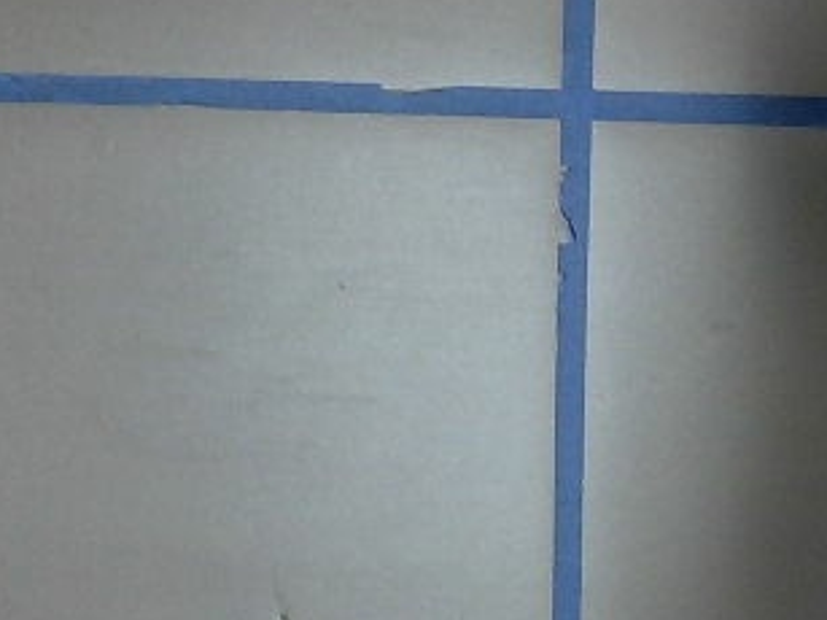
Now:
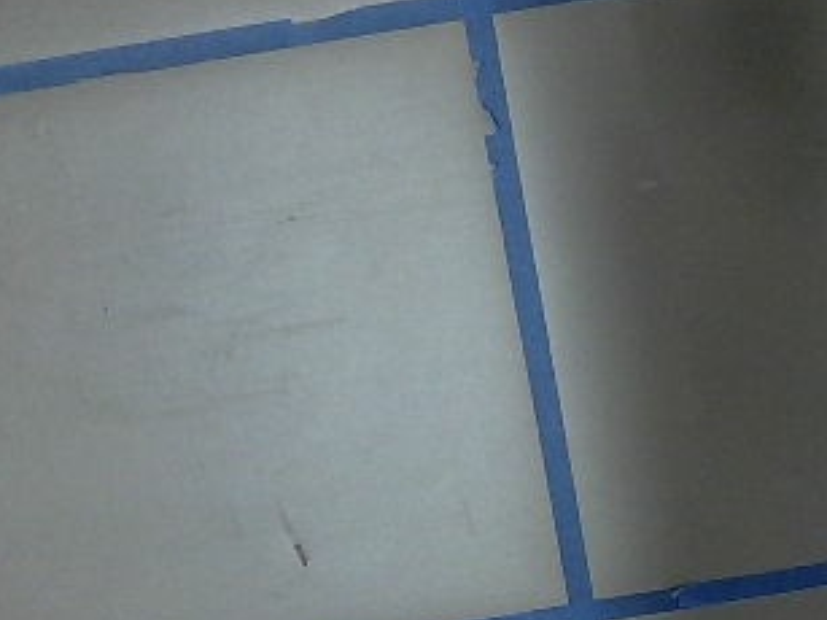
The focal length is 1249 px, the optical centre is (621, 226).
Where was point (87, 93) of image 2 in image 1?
[162, 117]
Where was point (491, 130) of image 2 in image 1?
[566, 239]
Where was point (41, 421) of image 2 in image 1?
[56, 434]
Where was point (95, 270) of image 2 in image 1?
[136, 297]
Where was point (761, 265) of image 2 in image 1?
out of view
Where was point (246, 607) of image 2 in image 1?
out of view
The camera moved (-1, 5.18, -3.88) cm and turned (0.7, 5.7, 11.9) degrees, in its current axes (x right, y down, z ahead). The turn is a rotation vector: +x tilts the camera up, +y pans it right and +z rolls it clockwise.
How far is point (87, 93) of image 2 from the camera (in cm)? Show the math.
Match in image 1: (162, 117)
Lens distortion: small
With the camera's turn undone = (162, 117) rotated by (-0.7, -5.7, -11.9) degrees = (4, 242)
Shift in y = 242 - 93 = 149 px
Pixels from centre = 242 - 226 = 16 px
Depth = (focal length * move down - pixels from centre * move ahead) / shift = (1249 * 5.18 - 16 * (-3.88)) / 149 = (6469.82 - (-62.08)) / 149 = 6531.9 / 149 = 43.8 cm
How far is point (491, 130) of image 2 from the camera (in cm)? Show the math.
Match in image 1: (566, 239)
Lens distortion: small
With the camera's turn undone = (566, 239) rotated by (-0.7, -5.7, -11.9) degrees = (447, 278)
Shift in y = 278 - 130 = 148 px
Pixels from centre = 278 - 226 = 52 px
Depth = (focal length * move down - pixels from centre * move ahead) / shift = (1249 * 5.18 - 52 * (-3.88)) / 148 = (6469.82 - (-201.76)) / 148 = 6671.58 / 148 = 45.1 cm
